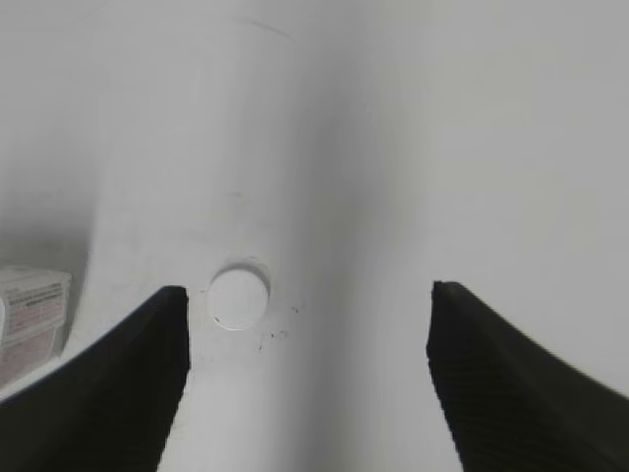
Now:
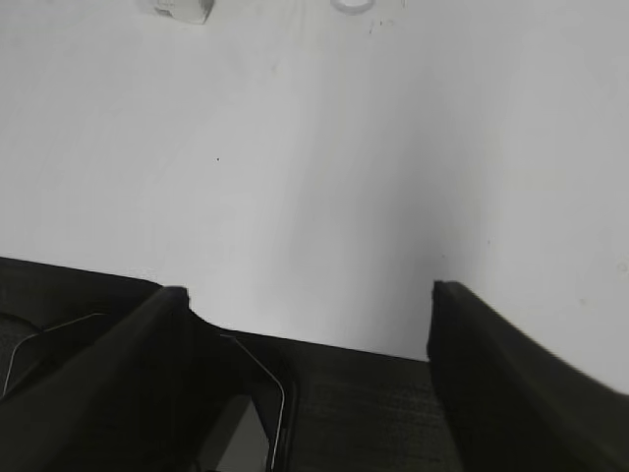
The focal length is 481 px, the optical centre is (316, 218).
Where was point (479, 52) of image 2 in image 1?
[381, 360]
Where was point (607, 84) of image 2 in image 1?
hidden
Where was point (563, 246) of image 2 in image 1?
out of view
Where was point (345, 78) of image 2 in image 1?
[236, 407]
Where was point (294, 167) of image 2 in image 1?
out of view
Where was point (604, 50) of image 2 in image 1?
hidden
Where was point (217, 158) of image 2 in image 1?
out of view
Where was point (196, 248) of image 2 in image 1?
out of view
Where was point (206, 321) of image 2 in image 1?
out of view
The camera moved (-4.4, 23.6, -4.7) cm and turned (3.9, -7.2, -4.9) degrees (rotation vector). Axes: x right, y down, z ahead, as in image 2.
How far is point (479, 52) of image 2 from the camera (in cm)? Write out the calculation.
In image 1: (381, 360)
Lens distortion: small
With the camera's turn undone = (381, 360) rotated by (-3.9, 7.2, 4.9) degrees = (432, 408)
Parallax in y = 408 - 52 = 356 px
Pixels from centre = 408 - 218 = 190 px
Depth = (focal length * move down - pixels from centre * move ahead) / parallax = (481 * 23.6 - 190 * (-4.7)) / 356 = (11351.6 - (-893)) / 356 = 12244.6 / 356 = 34.4 cm
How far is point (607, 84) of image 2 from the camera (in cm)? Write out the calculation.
In image 1: hidden, so can't triangulate
Depth ~ 34.2 cm
